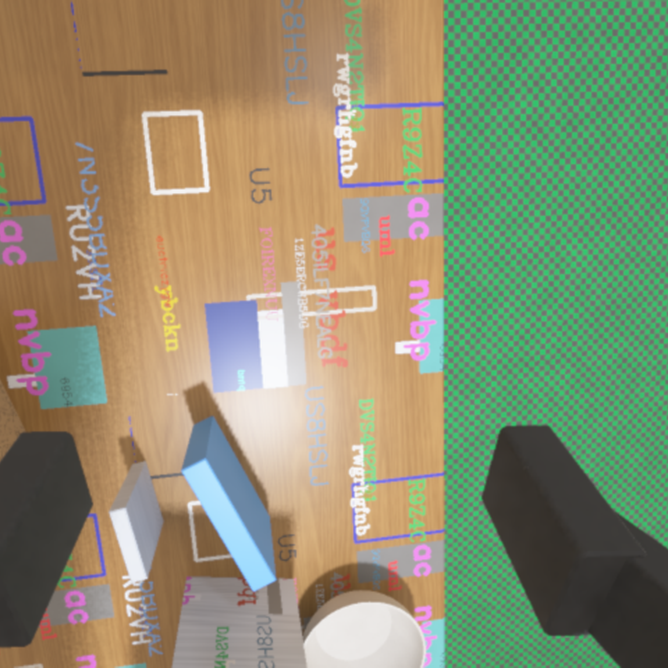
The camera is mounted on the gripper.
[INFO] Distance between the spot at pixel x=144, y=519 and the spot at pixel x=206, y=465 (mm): 77
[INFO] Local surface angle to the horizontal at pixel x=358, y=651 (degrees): 1
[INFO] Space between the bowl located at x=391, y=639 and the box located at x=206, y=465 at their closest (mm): 74
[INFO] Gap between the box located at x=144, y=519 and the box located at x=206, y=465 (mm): 43
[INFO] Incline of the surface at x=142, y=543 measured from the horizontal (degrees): 88
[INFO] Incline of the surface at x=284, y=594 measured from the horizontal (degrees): 90
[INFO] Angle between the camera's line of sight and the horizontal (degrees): 74
